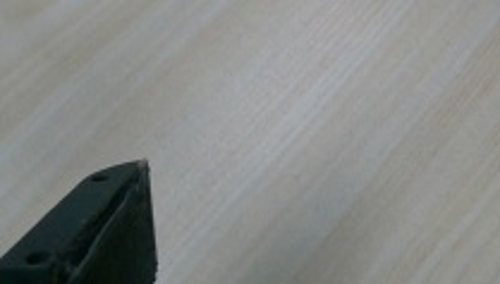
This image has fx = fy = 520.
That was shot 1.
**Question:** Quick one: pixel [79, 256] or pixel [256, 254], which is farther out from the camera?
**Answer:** pixel [256, 254]

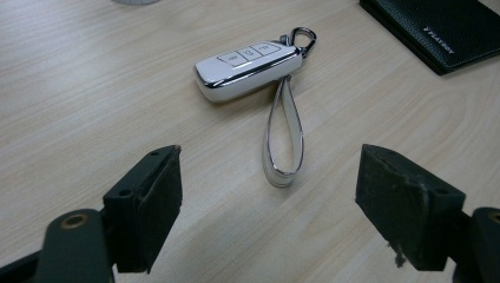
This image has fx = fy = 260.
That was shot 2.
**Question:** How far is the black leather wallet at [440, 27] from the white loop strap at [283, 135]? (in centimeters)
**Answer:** 18.3 centimetres

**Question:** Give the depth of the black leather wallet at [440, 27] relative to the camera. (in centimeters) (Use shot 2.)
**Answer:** 22.1 centimetres

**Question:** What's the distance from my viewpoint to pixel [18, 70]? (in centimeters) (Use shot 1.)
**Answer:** 18.7 centimetres

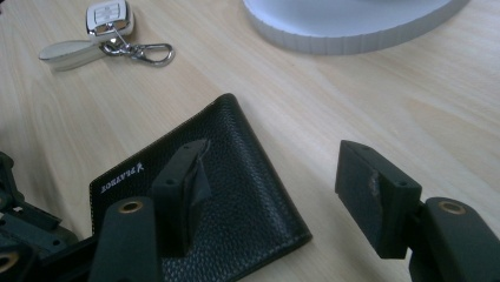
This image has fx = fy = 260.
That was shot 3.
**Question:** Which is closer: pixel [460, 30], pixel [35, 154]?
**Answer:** pixel [460, 30]

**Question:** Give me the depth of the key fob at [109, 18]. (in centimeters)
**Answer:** 22.4 centimetres

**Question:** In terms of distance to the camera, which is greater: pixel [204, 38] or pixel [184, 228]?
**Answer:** pixel [204, 38]

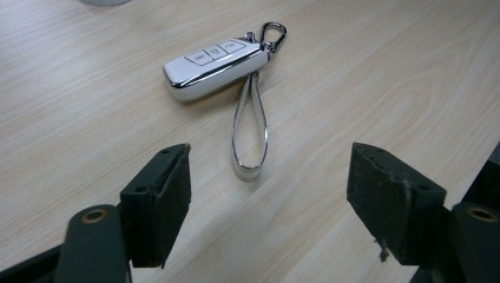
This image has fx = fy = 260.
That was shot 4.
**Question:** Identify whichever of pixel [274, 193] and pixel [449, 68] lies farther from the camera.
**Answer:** pixel [449, 68]

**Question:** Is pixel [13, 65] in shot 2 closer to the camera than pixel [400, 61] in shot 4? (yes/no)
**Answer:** yes

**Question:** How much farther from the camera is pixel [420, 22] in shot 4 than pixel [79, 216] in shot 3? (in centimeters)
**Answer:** 7.3 centimetres

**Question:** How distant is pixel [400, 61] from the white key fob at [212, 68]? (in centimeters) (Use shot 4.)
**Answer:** 16.2 centimetres

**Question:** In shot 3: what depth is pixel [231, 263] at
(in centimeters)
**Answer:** 11.6 centimetres

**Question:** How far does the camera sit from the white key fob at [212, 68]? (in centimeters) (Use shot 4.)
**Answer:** 15.9 centimetres

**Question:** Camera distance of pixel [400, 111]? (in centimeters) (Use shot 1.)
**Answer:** 17.6 centimetres

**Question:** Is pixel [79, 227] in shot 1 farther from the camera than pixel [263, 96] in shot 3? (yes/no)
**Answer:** no

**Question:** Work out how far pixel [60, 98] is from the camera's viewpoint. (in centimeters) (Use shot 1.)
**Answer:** 18.3 centimetres

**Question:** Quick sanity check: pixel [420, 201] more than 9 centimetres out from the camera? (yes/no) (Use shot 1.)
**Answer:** yes

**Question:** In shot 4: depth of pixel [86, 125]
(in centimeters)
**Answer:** 15.9 centimetres

